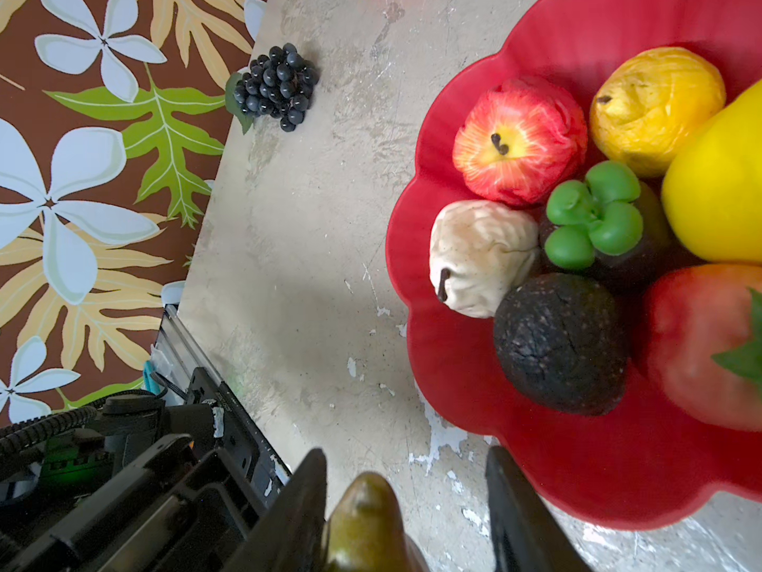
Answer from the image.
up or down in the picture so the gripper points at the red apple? up
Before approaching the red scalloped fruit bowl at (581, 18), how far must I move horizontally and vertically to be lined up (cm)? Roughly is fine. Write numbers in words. right: ten centimetres, then up: twelve centimetres
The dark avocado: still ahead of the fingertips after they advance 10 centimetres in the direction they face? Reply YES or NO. NO
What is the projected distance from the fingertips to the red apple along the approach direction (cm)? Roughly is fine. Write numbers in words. thirteen centimetres
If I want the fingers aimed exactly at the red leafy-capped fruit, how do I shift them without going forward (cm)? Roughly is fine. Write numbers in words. right: eleven centimetres, then up: one centimetre
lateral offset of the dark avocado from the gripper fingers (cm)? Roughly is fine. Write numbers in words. right: seven centimetres
